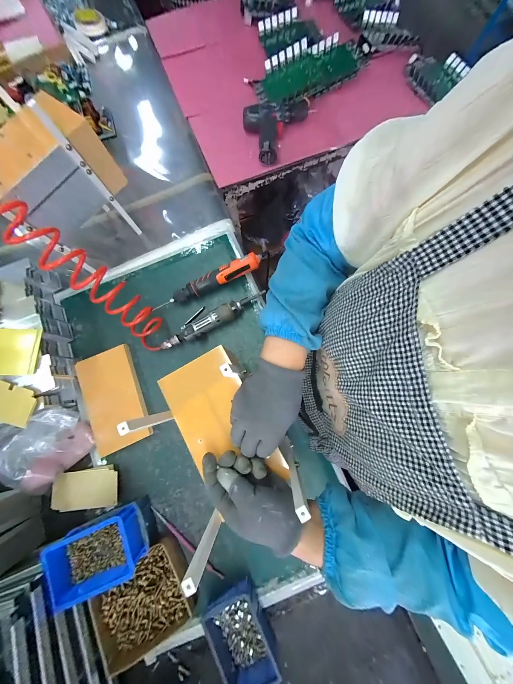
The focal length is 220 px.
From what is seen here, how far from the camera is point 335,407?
0.921 ft

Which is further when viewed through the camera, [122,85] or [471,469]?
[122,85]

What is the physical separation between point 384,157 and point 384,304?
0.146m

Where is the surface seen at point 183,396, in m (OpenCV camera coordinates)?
(-0.115, 0.086, 0.351)

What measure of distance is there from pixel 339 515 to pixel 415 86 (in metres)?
1.142

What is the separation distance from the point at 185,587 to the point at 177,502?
1.078 feet

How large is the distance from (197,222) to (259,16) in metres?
0.778

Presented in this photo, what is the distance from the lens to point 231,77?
707 millimetres

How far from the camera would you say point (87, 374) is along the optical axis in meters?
0.538

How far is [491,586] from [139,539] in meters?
0.514

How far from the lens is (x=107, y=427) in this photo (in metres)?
0.504

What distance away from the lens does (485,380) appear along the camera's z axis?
5.64 inches

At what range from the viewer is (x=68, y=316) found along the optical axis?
59.1cm

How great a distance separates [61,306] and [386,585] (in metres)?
0.825

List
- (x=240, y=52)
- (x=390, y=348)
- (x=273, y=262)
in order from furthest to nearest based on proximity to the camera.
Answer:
1. (x=273, y=262)
2. (x=240, y=52)
3. (x=390, y=348)

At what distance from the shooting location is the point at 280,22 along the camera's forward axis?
0.724 m

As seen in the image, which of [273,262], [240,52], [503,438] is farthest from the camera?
[273,262]

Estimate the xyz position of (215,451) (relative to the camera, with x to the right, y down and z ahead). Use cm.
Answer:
(-6.2, 16.3, 33.0)

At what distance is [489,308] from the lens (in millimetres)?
142

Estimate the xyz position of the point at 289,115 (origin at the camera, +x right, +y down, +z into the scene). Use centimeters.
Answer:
(9.4, -65.4, 63.9)

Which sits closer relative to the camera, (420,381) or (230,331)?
(420,381)

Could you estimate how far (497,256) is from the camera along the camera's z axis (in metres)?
0.138

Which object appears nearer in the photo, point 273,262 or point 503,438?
point 503,438
